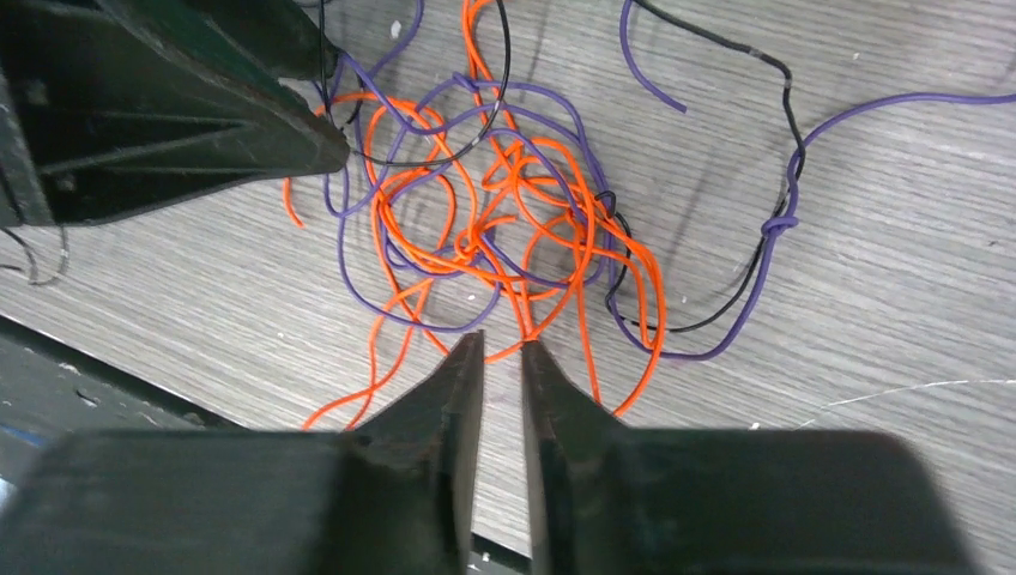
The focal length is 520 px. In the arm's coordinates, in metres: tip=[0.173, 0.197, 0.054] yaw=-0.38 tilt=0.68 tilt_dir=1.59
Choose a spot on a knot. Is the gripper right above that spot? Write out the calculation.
Knot: at (778, 224)
Spot straight below the gripper: (536, 306)
Offset right in the image ≈ 0.076 m
Offset up in the image ≈ 0.034 m
Image right, in the arm's axes = (cos(yaw), sin(yaw)) = (cos(-0.38), sin(-0.38)) = (0.929, -0.371)
Image up, in the arm's axes = (-sin(yaw), cos(yaw)) = (0.371, 0.929)
Move = offset right · image right + offset up · image up = 0.076 · (0.929, -0.371) + 0.034 · (0.371, 0.929) = (0.083, 0.003) m
New position = tip + move = (0.173, 0.197) + (0.083, 0.003) = (0.256, 0.200) m
Distance to move = √(0.083² + 0.003²) = 0.083 m
Lined up (within 0.02 m)? 0.083 ≥ 0.02, so no
